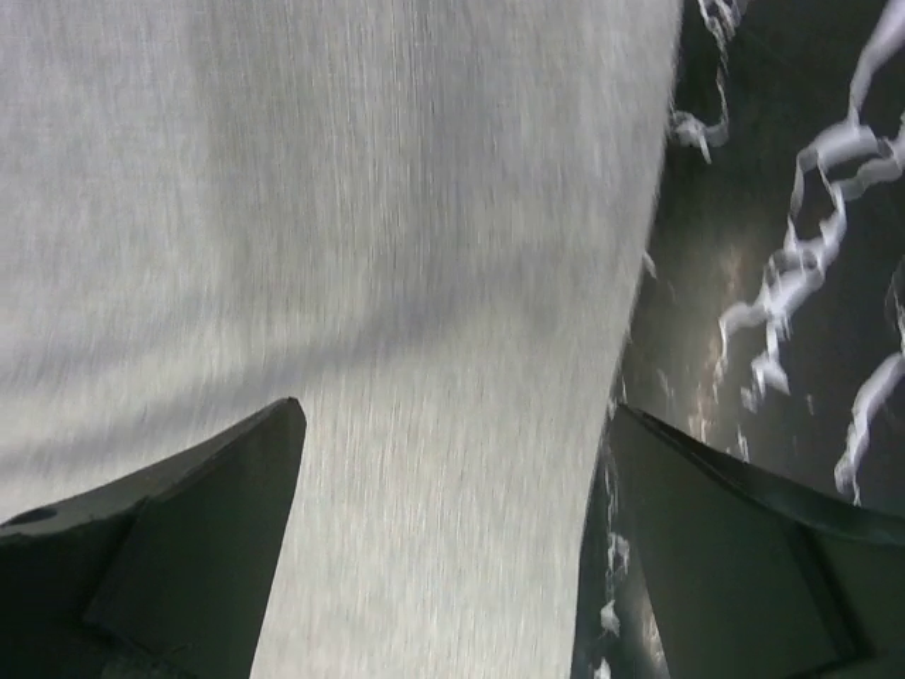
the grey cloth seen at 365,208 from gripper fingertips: 7.0cm
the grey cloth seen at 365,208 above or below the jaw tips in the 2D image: above
